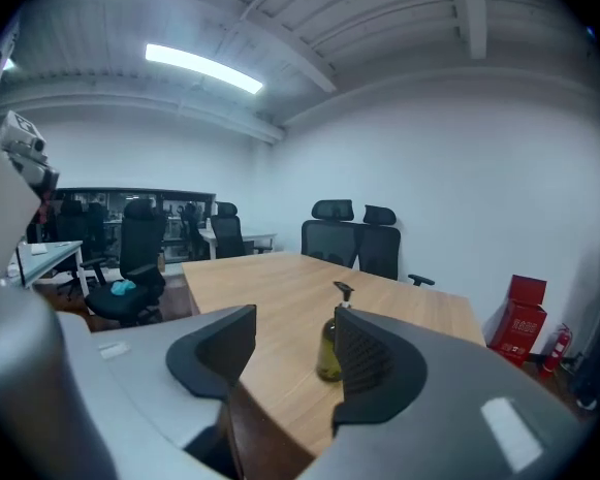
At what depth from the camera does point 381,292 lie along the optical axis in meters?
0.512

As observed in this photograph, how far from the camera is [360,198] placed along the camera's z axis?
1.313 metres

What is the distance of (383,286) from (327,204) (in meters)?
0.715

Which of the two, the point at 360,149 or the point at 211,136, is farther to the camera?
the point at 211,136

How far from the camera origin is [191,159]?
5.572ft

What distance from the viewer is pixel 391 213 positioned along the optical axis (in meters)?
1.123

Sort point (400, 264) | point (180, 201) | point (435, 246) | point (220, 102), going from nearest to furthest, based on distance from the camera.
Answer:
point (435, 246) < point (400, 264) < point (220, 102) < point (180, 201)

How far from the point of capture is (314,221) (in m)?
1.161

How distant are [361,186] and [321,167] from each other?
514mm

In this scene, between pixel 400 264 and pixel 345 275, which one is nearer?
pixel 345 275

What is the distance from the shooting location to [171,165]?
1545 millimetres

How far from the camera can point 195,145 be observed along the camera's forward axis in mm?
1682

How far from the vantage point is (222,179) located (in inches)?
80.33

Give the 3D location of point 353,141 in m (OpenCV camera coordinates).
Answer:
(0.506, -0.921, 1.279)

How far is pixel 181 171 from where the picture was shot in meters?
1.646

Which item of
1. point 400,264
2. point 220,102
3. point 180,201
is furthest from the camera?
point 180,201

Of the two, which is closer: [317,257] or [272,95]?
[317,257]

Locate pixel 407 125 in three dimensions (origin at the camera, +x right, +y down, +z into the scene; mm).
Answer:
(850, -902, 917)

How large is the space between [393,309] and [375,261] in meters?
0.786

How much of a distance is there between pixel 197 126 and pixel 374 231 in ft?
8.311

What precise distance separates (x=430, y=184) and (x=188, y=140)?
2.693 meters

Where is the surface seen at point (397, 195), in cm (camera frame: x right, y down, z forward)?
(76.6, -34.9, 109.2)

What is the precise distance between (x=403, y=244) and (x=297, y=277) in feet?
3.103
